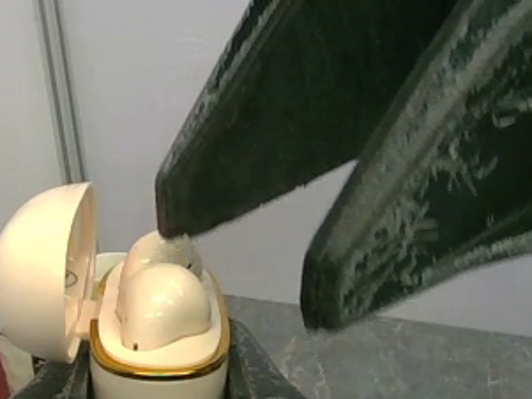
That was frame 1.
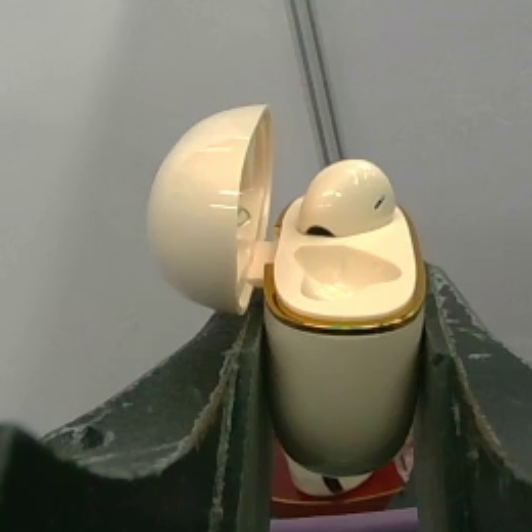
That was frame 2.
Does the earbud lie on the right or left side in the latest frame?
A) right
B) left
A
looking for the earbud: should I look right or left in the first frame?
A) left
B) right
A
